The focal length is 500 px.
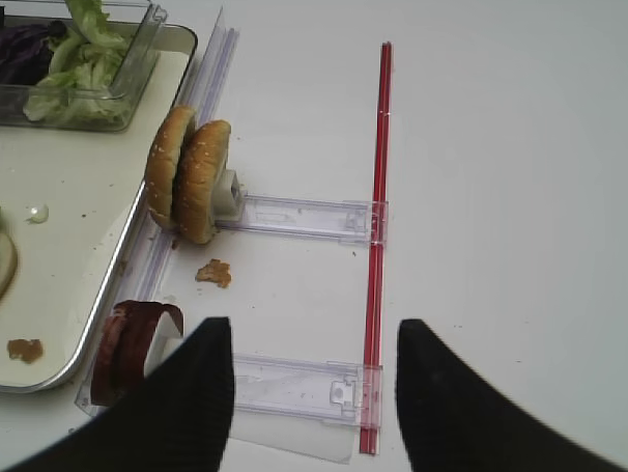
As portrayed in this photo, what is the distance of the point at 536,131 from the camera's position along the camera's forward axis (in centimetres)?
45.3

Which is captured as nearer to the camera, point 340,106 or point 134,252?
point 134,252

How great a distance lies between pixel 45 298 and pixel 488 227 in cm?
33.2

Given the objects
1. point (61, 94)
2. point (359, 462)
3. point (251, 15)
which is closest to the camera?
point (359, 462)

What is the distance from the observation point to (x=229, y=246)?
389mm

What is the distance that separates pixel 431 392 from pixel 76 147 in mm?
433

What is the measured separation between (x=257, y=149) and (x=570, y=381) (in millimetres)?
295

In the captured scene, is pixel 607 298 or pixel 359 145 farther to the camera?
pixel 359 145

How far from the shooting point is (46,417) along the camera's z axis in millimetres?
321

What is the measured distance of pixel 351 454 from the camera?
6.7cm

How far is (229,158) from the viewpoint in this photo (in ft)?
1.44

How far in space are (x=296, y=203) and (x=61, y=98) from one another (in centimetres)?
22.0

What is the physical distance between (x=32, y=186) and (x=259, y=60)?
0.24 meters

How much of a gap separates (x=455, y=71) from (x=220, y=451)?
496 mm

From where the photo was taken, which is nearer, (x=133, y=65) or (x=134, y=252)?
(x=134, y=252)

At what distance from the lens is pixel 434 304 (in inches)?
14.27

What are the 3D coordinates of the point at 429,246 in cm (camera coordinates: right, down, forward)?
(8.9, 0.8, 38.8)

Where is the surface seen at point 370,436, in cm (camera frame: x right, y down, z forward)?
(0.8, 2.8, 7.2)

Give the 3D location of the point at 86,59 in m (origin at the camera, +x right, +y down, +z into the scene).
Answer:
(-0.212, -0.164, 0.471)

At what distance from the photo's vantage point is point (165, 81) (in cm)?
49.0

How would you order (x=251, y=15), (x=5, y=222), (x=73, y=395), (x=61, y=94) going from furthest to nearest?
(x=251, y=15) → (x=61, y=94) → (x=5, y=222) → (x=73, y=395)

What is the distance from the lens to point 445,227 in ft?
1.30

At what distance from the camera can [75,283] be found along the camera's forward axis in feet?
1.21
